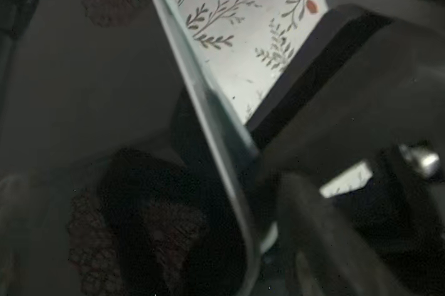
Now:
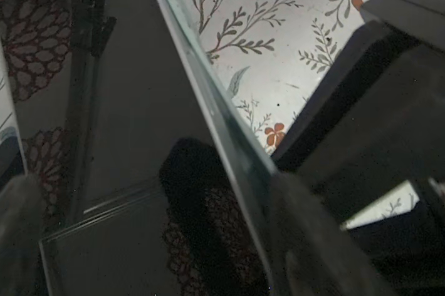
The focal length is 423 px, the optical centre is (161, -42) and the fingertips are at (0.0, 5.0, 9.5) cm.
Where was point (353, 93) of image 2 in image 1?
[327, 69]
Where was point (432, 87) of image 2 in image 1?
[411, 57]
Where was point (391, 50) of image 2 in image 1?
[364, 30]
